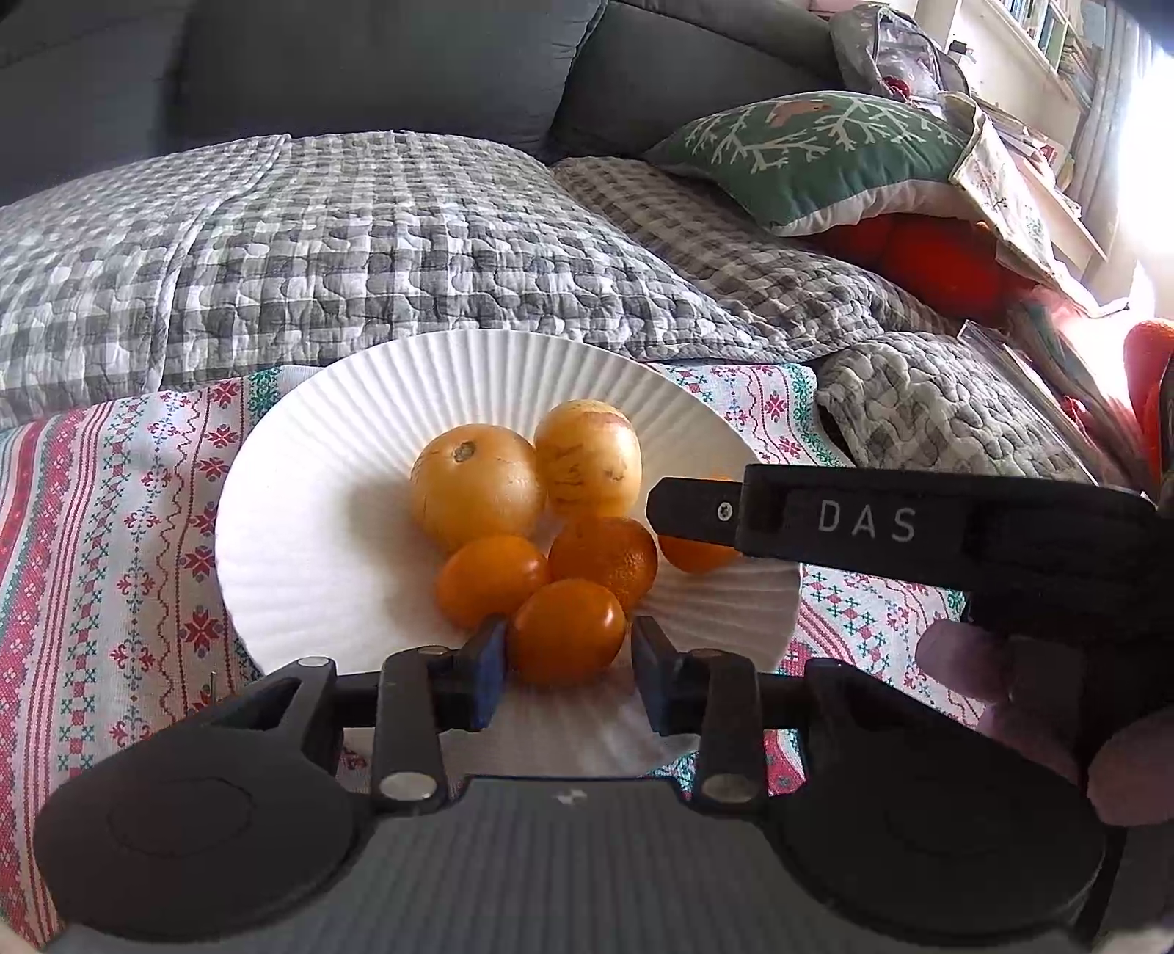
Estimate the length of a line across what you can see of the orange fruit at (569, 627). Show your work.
Actual size ≈ 3.1 cm
Edges: (569, 580), (569, 686)
Size in pixels = 686 − 580 = 106 px
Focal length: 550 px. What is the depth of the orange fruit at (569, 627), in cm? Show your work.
Depth = focal length × actual size ÷ size in pixels = 550 × 3.1 ÷ 106 = 16.1 cm
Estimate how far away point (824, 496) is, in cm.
8.5
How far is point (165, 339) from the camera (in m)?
0.22
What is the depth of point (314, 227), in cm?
28.5
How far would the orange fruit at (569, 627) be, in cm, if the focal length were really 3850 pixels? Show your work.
Depth = focal length × actual size ÷ size in pixels = 3850 × 3.1 ÷ 106 = 112.6 cm
